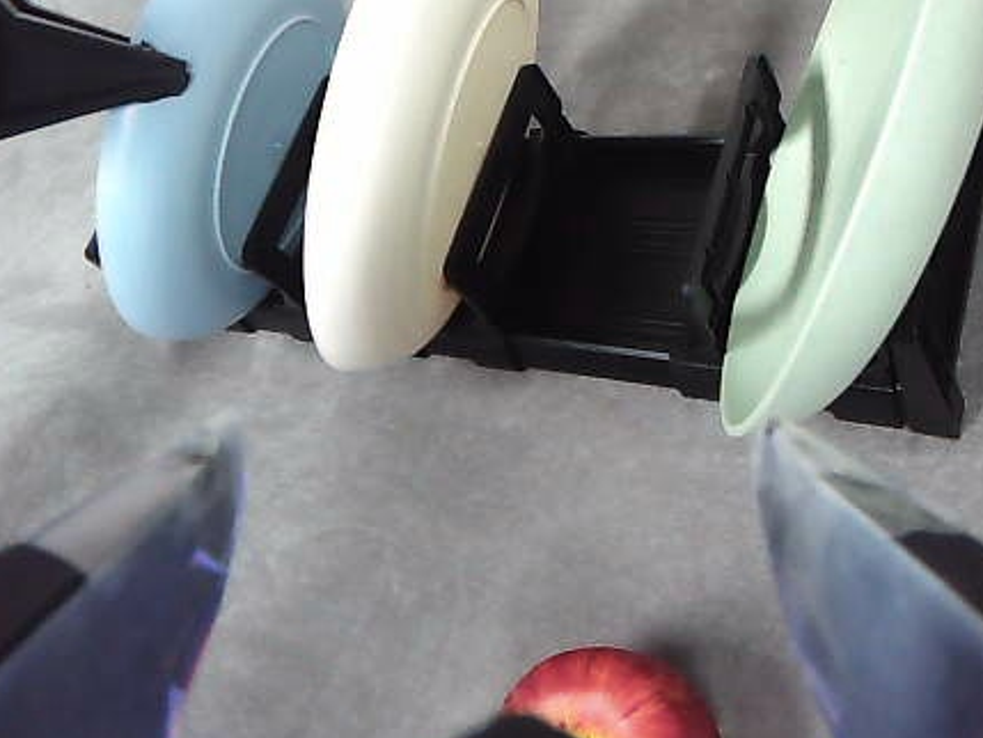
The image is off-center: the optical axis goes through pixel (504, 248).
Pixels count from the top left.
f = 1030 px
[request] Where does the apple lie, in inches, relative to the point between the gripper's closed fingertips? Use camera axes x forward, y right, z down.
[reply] [7.3, 1.4, 4.4]
